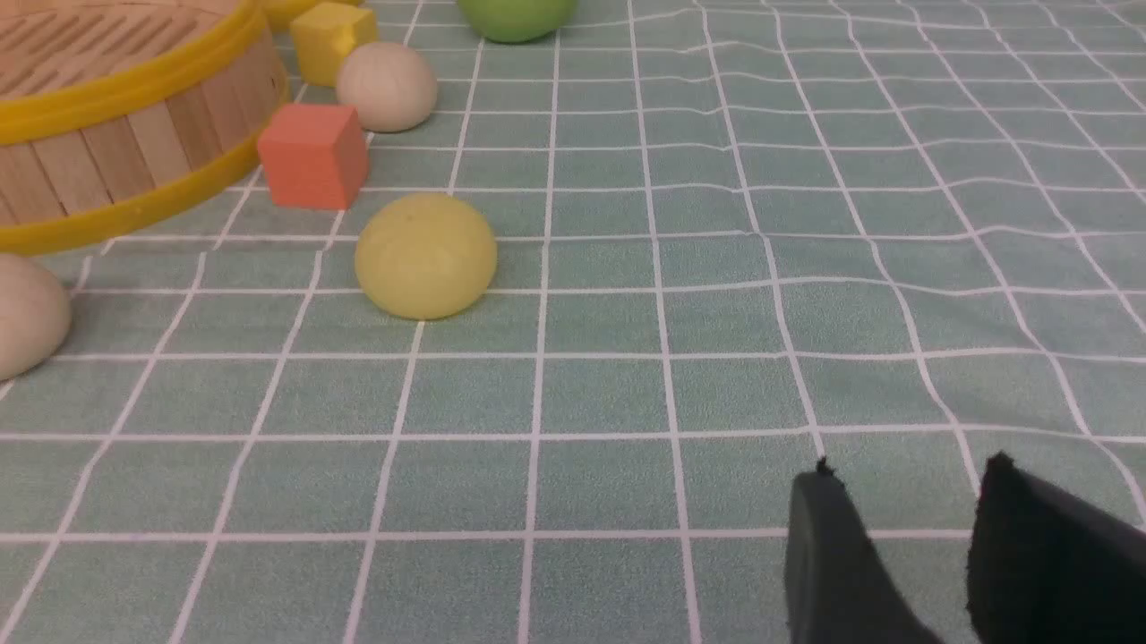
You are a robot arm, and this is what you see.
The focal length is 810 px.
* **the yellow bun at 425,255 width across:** 0.05m
